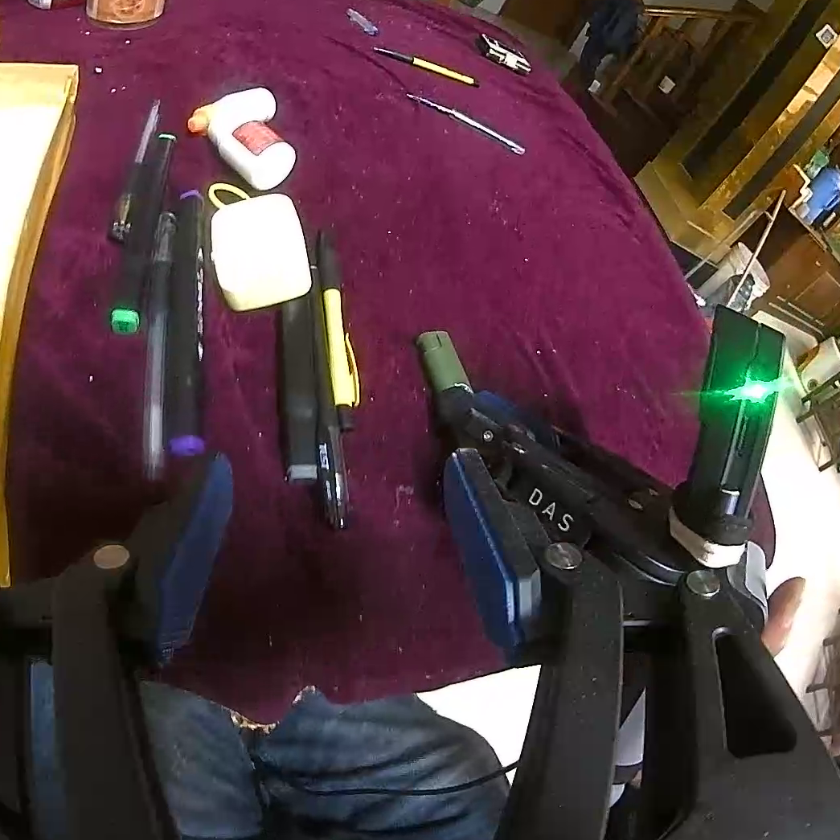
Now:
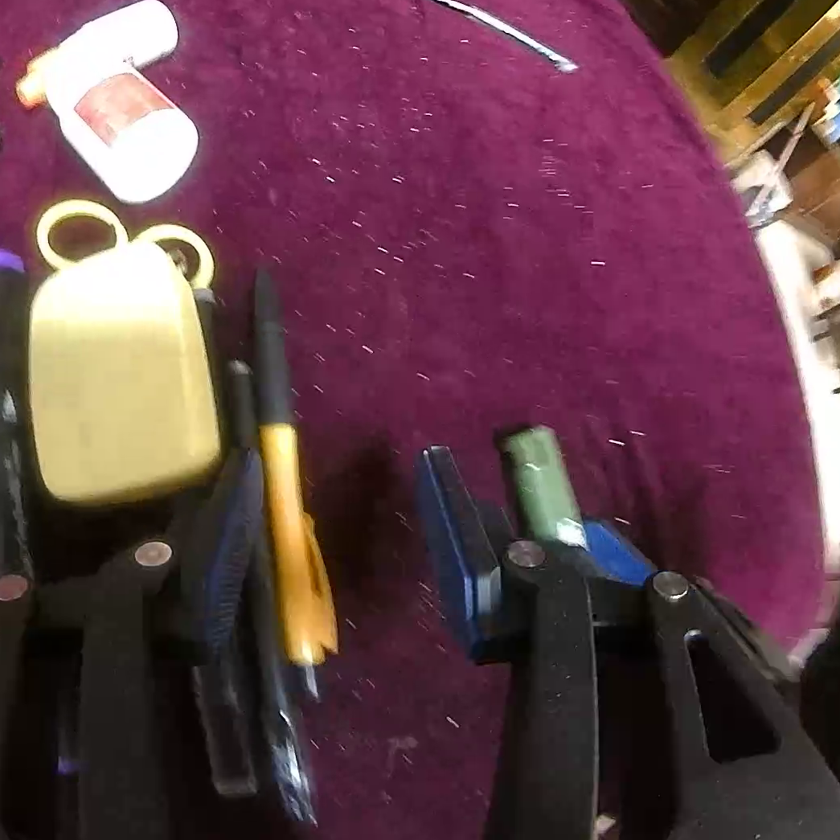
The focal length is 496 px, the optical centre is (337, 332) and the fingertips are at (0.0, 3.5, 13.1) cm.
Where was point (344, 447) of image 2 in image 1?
[365, 319]
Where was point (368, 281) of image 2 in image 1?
[380, 244]
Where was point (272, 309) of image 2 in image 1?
[330, 244]
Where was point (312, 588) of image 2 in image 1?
[348, 370]
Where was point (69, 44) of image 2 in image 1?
[221, 102]
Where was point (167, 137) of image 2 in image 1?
[283, 156]
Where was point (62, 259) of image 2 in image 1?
[221, 203]
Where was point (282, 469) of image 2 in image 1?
[335, 311]
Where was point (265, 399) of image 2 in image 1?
[327, 279]
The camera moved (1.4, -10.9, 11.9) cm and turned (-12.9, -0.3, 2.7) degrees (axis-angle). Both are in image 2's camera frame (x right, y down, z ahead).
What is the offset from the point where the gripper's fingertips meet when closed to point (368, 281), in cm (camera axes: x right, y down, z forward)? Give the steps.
Match in image 1: (380, 244)
Lens distortion: small
With the camera's turn undone = (380, 244) rotated by (12.9, 0.3, -2.7) degrees = (378, 120)
Shift in y = 120 − 281 = -161 px
Pixels from centre = 120 − 332 = -212 px
Depth = (focal length × move down − pixels from centre × move ahead) ÷ shift = (496 × (-10.9) − (-212) × 11.9) ÷ (-161) = (-5406.4 − (-2522.8)) ÷ (-161) = -2883.6 ÷ (-161) = 17.9 cm
Right of the camera = (x − centre x) × depth ÷ focal length = (368 − 337) × 17.9 ÷ 496 = 1.1 cm
Down from the camera = (y − centre y) × depth ÷ focal length = (281 − 332) × 17.9 ÷ 496 = -1.8 cm
From the fingertips = (right, down, depth) − fingertips = (1.1, -1.8, 17.9) − (0.0, 3.5, 13.1) = (1.1, -5.3, 4.8) cm
Between the fingers? no
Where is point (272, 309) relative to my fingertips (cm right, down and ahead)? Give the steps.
Match in image 1: (330, 244)
Lens distortion: small
With the camera's turn undone = (330, 244) rotated by (12.9, 0.3, -2.7) degrees = (325, 122)
Shift in y = 122 − 309 = -187 px
Pixels from centre = 122 − 332 = -210 px
Depth = (focal length × move down − pixels from centre × move ahead) ÷ shift = (496 × (-10.9) − (-210) × 11.9) ÷ (-187) = (-5406.4 − (-2499)) ÷ (-187) = -2907.4 ÷ (-187) = 15.5 cm
Right of the camera = (x − centre x) × depth ÷ focal length = (272 − 337) × 15.5 ÷ 496 = -2.0 cm
Down from the camera = (y − centre y) × depth ÷ focal length = (309 − 332) × 15.5 ÷ 496 = -0.7 cm
From the fingertips = (right, down, depth) − fingertips = (-2.0, -0.7, 15.5) − (0.0, 3.5, 13.1) = (-2.0, -4.2, 2.4) cm
Between the fingers? no
